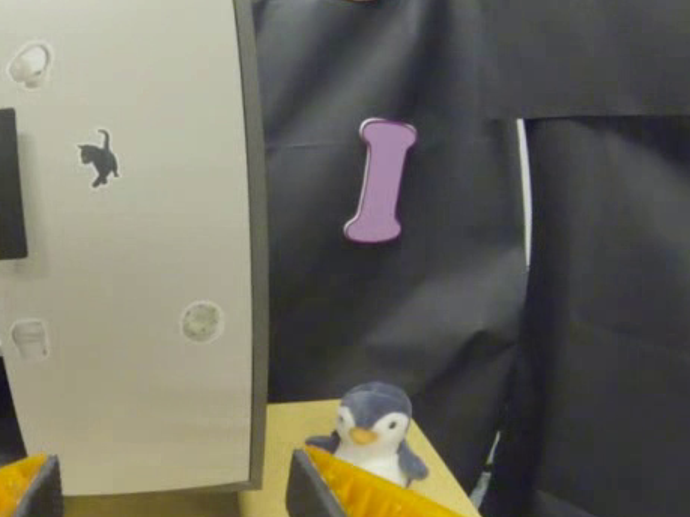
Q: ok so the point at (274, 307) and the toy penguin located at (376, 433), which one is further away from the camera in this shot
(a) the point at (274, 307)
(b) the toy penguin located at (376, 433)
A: (a) the point at (274, 307)
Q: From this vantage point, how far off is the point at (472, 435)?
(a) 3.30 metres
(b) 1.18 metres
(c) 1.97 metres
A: (b) 1.18 metres
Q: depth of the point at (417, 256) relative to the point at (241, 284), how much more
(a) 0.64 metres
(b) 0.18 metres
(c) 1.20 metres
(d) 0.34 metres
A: (a) 0.64 metres
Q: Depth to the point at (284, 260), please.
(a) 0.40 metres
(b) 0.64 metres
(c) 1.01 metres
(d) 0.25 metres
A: (c) 1.01 metres
